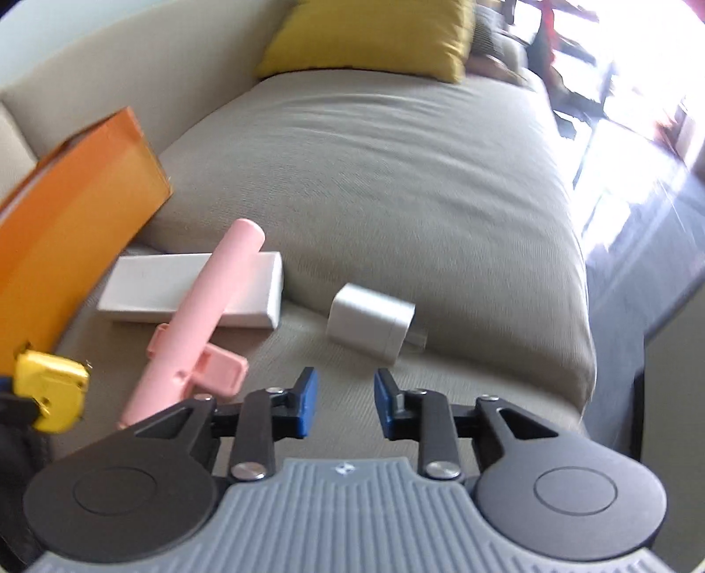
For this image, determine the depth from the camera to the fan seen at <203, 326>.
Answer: 17.8 cm
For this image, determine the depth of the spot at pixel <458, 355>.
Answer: 20.3 cm
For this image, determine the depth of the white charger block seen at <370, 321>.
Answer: 19.3 cm
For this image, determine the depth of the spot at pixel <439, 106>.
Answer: 33.0 cm
